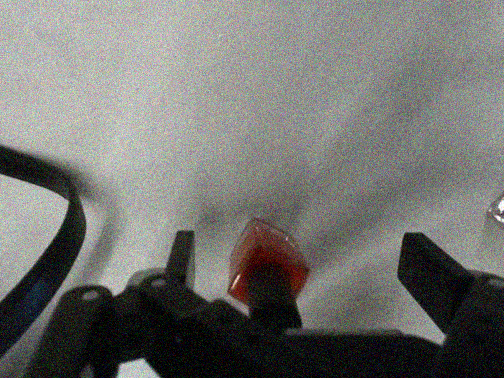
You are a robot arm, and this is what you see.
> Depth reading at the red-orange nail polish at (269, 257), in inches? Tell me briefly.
About 6.3 inches.
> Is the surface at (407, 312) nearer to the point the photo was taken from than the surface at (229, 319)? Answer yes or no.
no
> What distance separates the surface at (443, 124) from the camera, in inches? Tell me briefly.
It's 7.6 inches away.
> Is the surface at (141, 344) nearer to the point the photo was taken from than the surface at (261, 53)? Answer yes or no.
yes
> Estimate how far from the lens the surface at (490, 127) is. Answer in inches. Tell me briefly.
Around 7.6 inches.
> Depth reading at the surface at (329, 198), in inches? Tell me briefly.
Close to 7.8 inches.
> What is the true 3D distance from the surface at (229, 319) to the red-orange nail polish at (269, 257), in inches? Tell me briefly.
About 2.7 inches apart.
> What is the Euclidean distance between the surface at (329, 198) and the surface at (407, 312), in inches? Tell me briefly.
About 2.9 inches.
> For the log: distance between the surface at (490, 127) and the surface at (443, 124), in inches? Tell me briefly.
approx 0.9 inches
